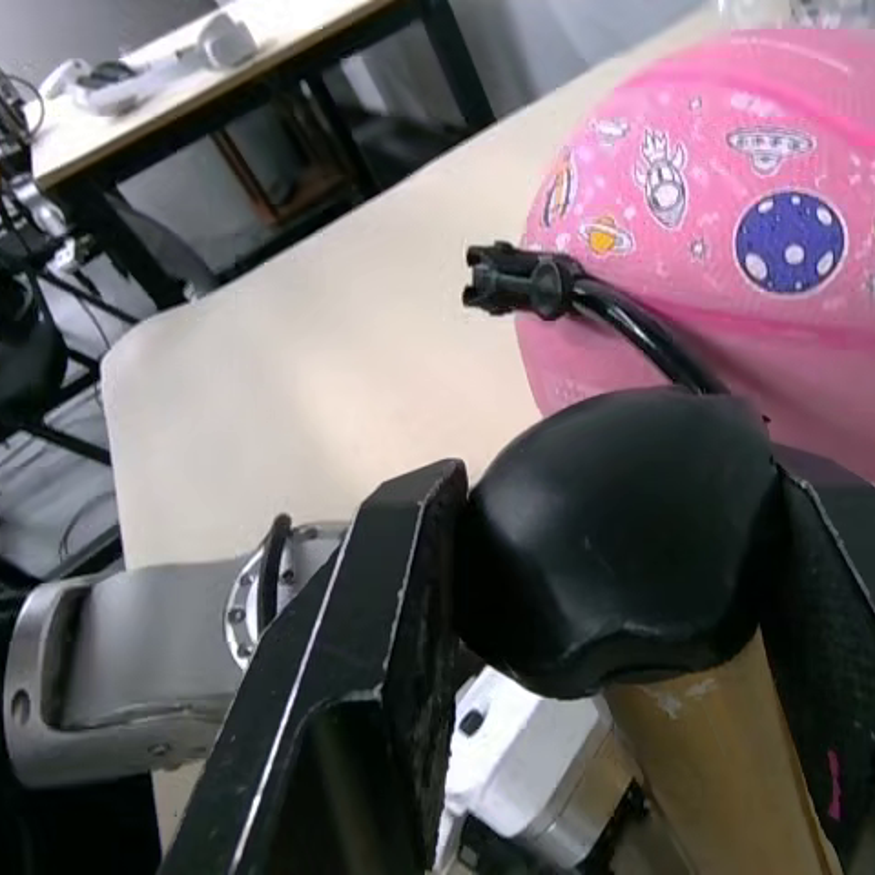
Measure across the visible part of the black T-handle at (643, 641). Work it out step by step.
Physical size ≈ 3.0 cm
Opposite edges: (488, 660), (758, 628)
Apparent size = √((758 - 488)² + (660 - 628)²) = 272 px
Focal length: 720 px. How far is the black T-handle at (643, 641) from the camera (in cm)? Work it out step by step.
Depth = focal length · physical size / apparent size = 720 · 3.0 / 272 = 7.9 cm
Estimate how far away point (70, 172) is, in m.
1.18
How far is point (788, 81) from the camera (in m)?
0.17
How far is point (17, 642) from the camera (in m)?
0.21
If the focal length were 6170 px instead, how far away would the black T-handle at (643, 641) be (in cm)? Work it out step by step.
Depth = focal length · physical size / apparent size = 6170 · 3.0 / 272 = 68.1 cm
